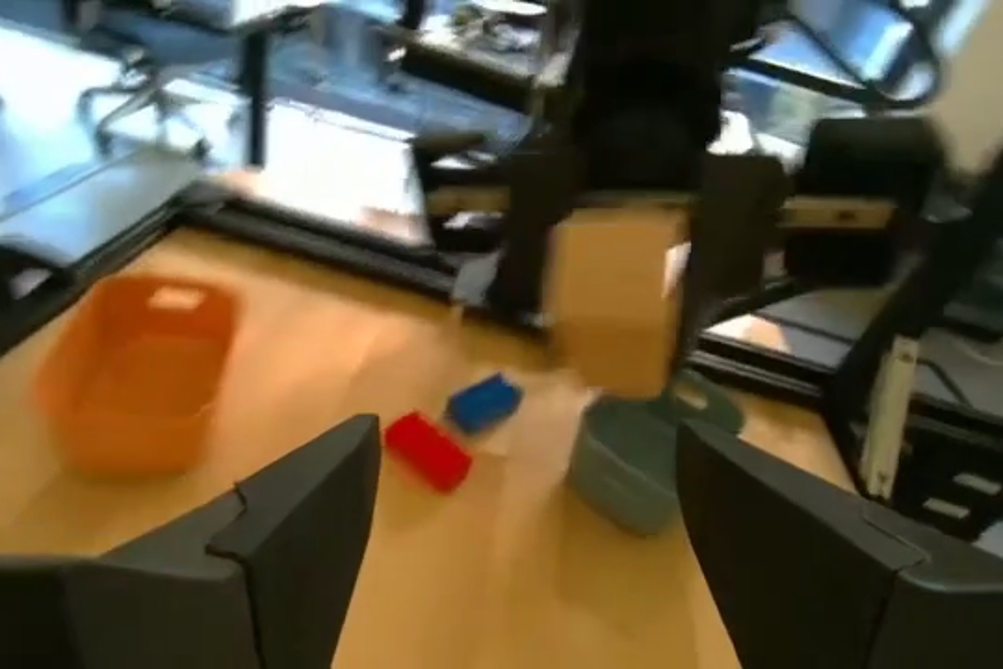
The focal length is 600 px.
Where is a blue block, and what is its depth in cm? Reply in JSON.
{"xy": [481, 406], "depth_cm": 50.2}
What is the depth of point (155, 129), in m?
2.89
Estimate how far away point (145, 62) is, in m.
2.63
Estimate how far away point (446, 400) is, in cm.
52.4
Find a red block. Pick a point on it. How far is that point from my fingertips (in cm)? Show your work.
Where the fingertips would meet: pixel (529, 445), depth ≈ 11.0 cm
Red block: pixel (420, 445), depth ≈ 45.0 cm
Forward = object depth - fingertip depth = 45.0 - 11.0 = 34.0 cm
Right of the fingertips ≈ -5.0 cm
Down from the fingertips ≈ 5.9 cm
Distance = √(forward² + right² + down²) = √(34.0² + (-5.0)² + 5.9²) = 34.9 cm
